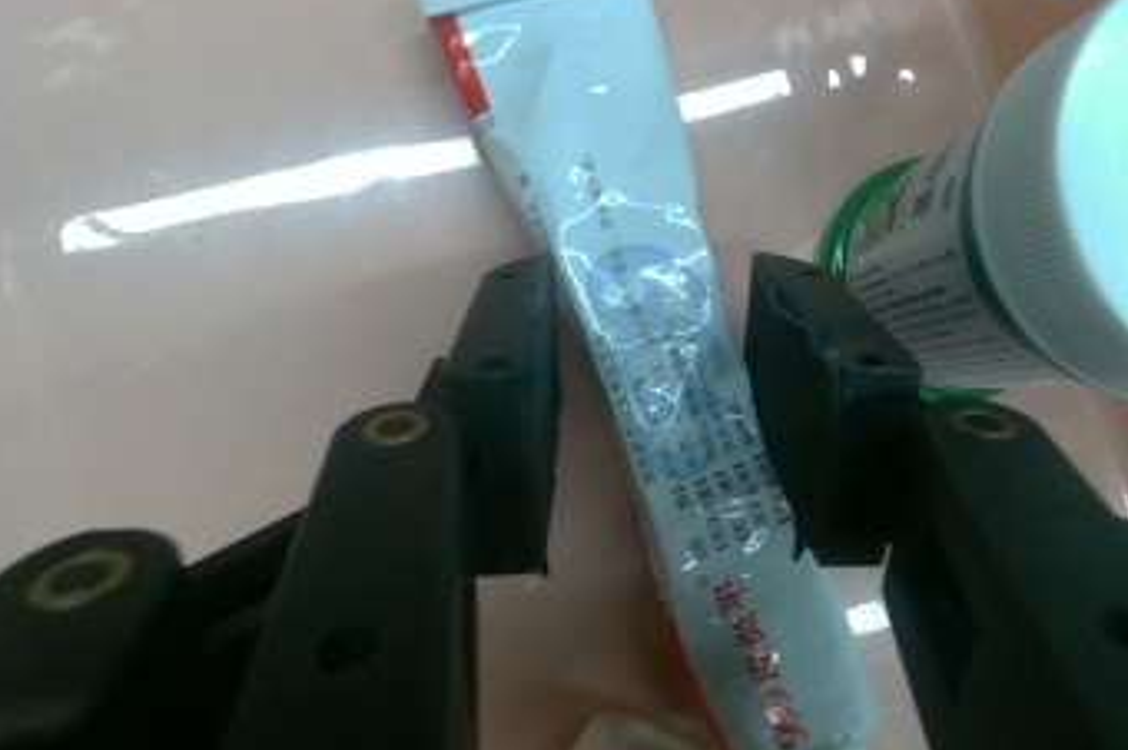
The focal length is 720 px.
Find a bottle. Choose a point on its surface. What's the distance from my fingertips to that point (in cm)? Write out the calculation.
Where the fingertips would meet: at (646, 331), depth ≈ 10.8 cm
Bottle: at (1103, 214), depth ≈ 6.1 cm
Forward = object depth - fingertip depth = 6.1 - 10.8 = -4.7 cm
Right of the fingertips ≈ 3.7 cm
Down from the fingertips ≈ -0.8 cm
Straight-line distance = √(forward² + right² + down²) = √((-4.7)² + 3.7² + (-0.8)²) = 6.0 cm
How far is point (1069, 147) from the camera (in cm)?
6.1
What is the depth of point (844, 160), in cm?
11.5
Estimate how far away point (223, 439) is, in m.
0.10
